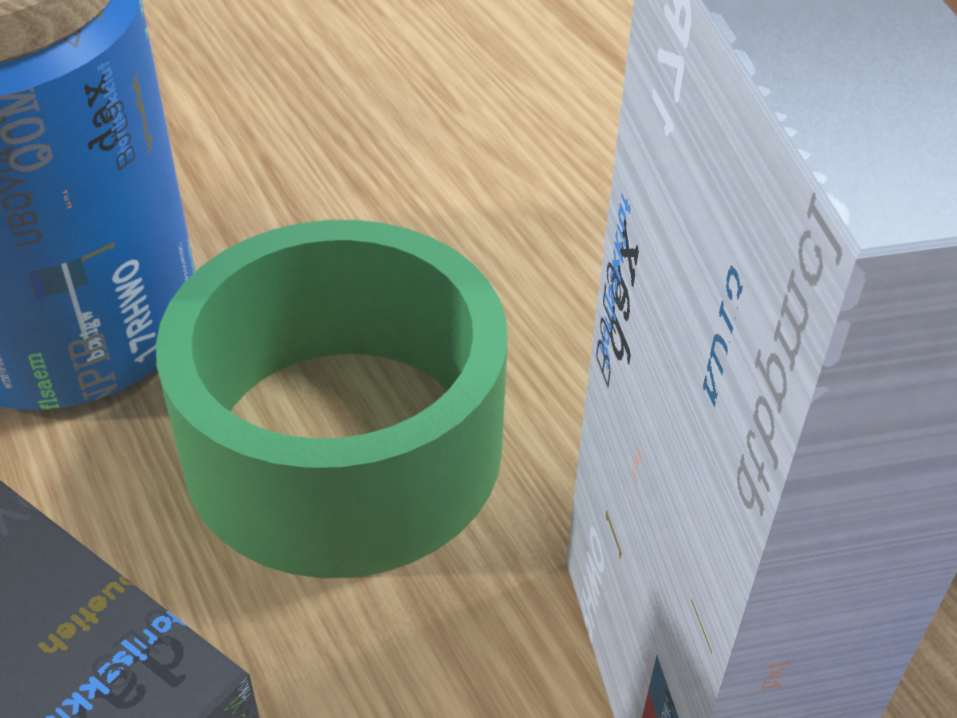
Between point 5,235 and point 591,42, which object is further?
point 591,42

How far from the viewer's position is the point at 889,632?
221mm

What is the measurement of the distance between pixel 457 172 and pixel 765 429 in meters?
0.29

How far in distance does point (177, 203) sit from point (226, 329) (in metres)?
0.04

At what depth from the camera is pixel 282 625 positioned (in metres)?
0.33

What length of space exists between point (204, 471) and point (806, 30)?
0.20m

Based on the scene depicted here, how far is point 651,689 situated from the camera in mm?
270

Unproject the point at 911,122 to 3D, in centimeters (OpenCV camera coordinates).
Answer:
(5.8, -3.2, 16.7)

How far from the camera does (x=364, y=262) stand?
0.37m

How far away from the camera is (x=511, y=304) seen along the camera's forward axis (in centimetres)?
41.4

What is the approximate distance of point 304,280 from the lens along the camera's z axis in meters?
0.37

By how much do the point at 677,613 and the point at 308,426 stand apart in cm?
16.3

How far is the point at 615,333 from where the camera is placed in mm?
260

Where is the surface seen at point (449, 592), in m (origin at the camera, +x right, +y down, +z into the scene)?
(-0.008, 0.063, 0.335)

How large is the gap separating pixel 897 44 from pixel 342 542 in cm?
19.9

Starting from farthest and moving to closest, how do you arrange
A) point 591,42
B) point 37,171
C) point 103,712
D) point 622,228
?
point 591,42
point 37,171
point 622,228
point 103,712

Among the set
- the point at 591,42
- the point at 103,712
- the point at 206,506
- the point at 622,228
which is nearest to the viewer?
the point at 103,712

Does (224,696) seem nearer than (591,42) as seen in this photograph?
Yes

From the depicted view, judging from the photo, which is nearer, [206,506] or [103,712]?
[103,712]

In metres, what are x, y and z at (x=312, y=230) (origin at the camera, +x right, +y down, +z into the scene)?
(-0.049, -0.038, 0.365)

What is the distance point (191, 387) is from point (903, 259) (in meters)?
0.21

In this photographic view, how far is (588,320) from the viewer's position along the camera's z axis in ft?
1.34

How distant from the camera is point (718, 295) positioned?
7.73 inches
